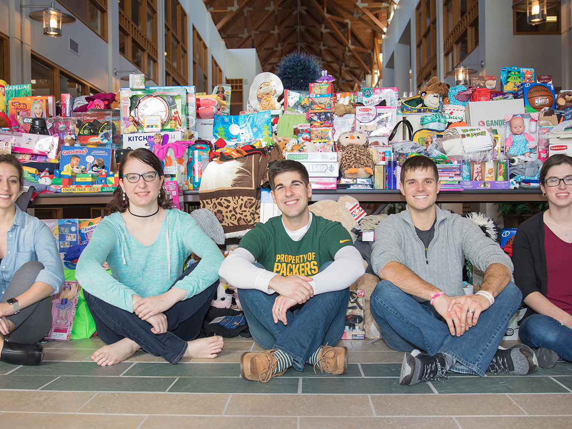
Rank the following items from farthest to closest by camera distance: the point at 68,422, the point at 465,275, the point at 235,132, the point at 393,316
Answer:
the point at 235,132, the point at 465,275, the point at 393,316, the point at 68,422

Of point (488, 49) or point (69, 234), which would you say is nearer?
point (69, 234)

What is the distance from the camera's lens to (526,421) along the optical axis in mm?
1394

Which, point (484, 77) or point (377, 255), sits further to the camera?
point (484, 77)

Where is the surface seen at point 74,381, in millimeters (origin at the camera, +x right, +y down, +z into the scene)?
(-789, 627, 1802)

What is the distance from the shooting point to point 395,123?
3381mm

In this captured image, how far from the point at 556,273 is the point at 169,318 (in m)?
1.69

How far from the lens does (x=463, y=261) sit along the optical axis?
2.23 metres

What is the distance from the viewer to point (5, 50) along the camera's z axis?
19.5 feet

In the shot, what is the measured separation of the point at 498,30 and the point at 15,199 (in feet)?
28.2

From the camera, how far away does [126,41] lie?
9.71m

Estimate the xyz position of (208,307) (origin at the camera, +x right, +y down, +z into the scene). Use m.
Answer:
(-0.36, 0.44, 2.26)

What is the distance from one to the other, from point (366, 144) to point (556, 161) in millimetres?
1268

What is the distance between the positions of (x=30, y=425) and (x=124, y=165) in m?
1.13

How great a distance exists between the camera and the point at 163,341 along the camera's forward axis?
6.53ft

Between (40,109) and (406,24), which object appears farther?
(406,24)

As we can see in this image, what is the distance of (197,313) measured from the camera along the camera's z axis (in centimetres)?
219

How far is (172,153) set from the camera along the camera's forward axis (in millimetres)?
3051

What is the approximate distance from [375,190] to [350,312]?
834 millimetres

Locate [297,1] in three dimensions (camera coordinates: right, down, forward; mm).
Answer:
(411, -7761, 17403)

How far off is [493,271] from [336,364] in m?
0.73

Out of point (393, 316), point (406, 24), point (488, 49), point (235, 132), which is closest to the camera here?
point (393, 316)

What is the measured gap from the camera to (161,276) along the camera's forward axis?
7.16ft
